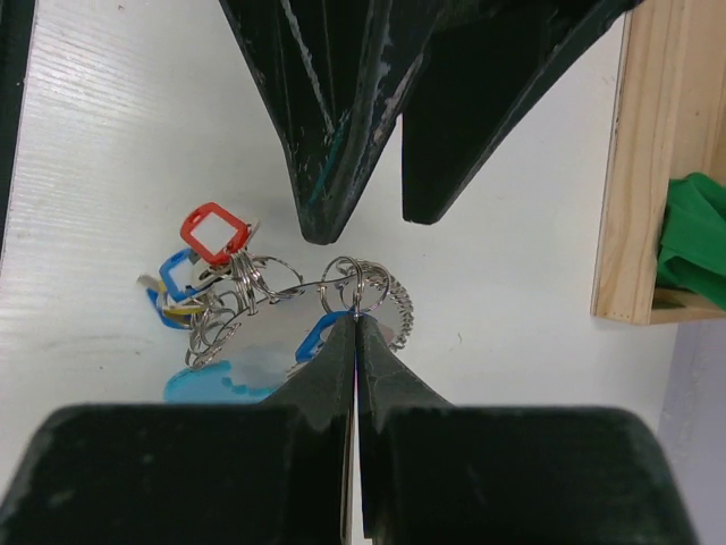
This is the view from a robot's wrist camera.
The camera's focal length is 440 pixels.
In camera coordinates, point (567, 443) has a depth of 33 millimeters.
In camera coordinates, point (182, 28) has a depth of 235 millimeters.
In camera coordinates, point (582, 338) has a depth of 463 millimeters.
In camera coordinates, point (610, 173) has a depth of 449 millimeters.
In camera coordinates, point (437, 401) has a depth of 79 millimeters.
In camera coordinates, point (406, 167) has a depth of 152 millimeters.
